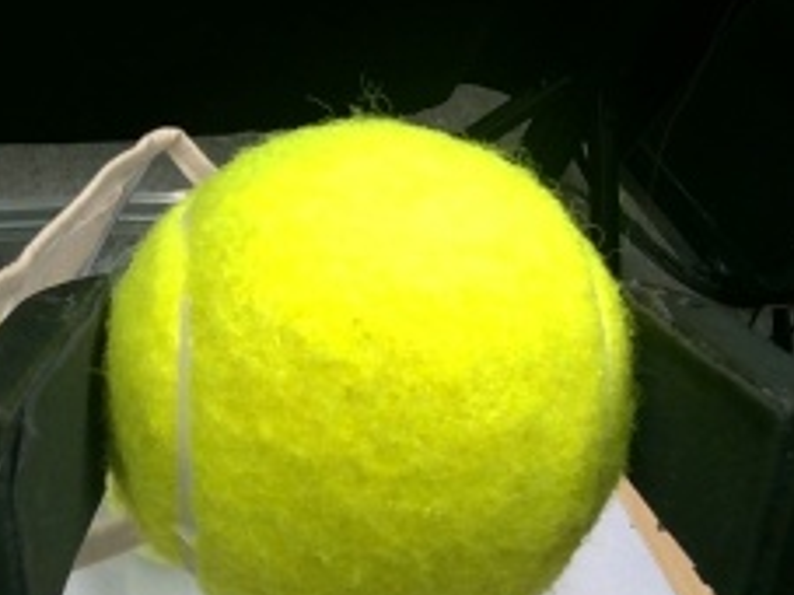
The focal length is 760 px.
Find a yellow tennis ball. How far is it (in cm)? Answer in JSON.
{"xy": [369, 351], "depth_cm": 6.9}
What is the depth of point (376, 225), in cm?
7.3
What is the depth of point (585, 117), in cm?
143.8
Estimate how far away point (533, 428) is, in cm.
7.3
